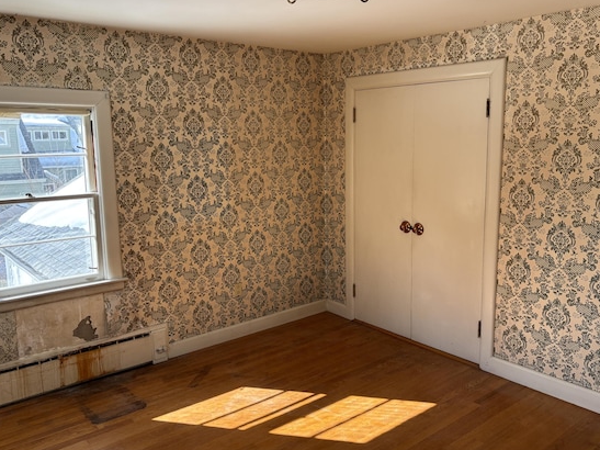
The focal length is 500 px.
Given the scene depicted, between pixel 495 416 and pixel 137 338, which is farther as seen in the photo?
pixel 137 338

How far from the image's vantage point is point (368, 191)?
4.22m

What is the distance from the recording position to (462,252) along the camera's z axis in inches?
140

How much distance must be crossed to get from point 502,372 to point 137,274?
8.55 ft

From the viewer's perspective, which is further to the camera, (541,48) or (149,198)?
(149,198)

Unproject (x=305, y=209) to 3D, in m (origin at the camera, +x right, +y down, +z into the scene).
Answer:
(0.05, -0.14, 4.51)

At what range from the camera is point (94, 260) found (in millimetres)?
3426

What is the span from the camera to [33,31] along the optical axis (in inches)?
118

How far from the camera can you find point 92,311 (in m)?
3.39

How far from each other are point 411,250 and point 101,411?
95.8 inches

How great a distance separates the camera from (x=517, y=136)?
3149mm

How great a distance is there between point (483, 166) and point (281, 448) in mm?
2165

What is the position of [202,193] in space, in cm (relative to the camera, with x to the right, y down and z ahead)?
(-74, -24, 380)

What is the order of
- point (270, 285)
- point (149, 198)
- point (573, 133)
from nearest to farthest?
point (573, 133), point (149, 198), point (270, 285)

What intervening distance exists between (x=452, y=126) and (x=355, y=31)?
3.08ft

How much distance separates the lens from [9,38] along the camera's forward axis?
9.57ft

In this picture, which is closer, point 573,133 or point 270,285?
point 573,133

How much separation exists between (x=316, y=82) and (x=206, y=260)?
185 centimetres

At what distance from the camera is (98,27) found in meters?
3.19

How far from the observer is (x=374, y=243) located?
4.24m

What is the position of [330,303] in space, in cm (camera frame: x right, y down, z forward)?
(29, 74, 473)

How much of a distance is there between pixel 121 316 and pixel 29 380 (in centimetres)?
66

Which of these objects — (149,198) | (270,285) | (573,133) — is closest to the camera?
(573,133)
